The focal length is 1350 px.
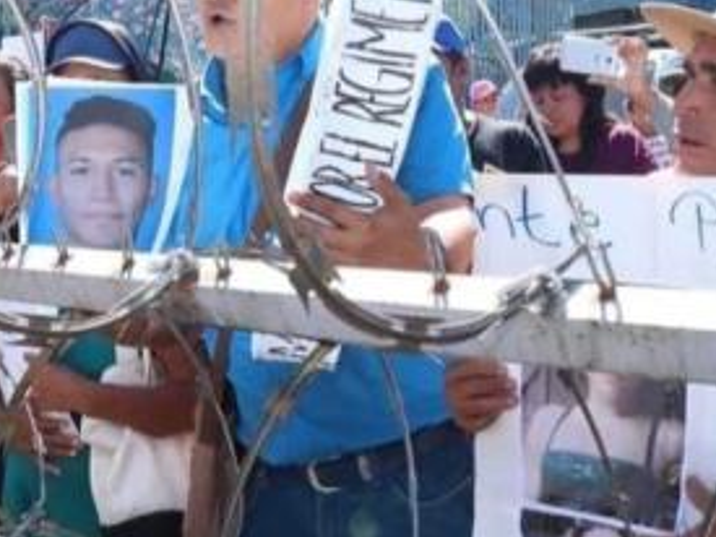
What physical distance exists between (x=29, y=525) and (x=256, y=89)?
1184 millimetres

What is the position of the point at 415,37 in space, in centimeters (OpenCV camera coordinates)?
(8, -32, 186)

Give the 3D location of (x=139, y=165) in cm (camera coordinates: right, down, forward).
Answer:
(-37, -17, 224)

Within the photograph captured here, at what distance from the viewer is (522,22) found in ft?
38.4

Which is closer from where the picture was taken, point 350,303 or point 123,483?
point 350,303

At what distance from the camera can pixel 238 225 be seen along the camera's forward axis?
2.18 meters

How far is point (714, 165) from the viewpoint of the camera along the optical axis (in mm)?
1995

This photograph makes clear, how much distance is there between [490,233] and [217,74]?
2.21 ft

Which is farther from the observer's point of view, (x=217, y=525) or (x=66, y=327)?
(x=217, y=525)

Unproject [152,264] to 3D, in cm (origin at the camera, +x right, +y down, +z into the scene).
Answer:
(-24, 0, 154)

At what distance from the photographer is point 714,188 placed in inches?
67.2

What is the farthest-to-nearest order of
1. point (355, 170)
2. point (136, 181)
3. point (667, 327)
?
1. point (136, 181)
2. point (355, 170)
3. point (667, 327)

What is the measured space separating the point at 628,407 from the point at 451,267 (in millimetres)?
303

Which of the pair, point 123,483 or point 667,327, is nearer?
point 667,327

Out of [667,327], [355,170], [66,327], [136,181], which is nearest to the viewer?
[667,327]

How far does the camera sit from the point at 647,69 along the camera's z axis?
458 centimetres

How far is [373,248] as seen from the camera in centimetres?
173

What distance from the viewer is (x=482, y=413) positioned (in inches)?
69.6

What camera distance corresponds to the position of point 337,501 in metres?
2.16

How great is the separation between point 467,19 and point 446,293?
8.81m

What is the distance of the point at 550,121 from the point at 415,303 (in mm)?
2821

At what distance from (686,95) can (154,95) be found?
863 millimetres

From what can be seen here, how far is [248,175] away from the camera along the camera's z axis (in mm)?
2174
